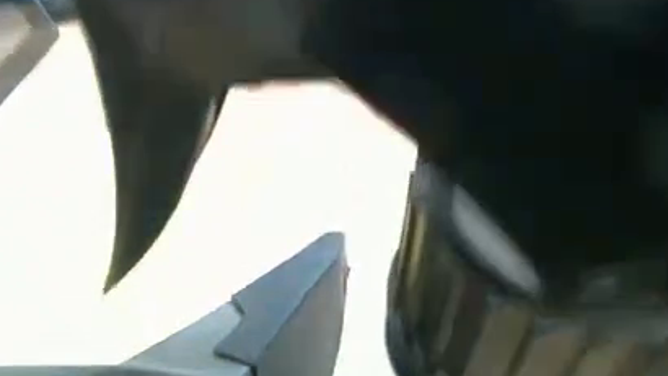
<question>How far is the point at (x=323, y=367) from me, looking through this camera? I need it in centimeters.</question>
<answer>Estimated at 9.0 centimeters.</answer>
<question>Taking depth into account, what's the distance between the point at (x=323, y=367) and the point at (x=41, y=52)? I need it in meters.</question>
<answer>Looks like 0.253 meters.</answer>
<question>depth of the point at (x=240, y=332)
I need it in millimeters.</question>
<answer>About 68 millimeters from the camera.</answer>
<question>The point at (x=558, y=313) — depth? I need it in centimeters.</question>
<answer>5.9 centimeters.</answer>
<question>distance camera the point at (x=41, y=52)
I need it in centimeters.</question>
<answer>It's 27.7 centimeters away.</answer>
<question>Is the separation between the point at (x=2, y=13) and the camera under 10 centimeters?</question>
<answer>nope</answer>
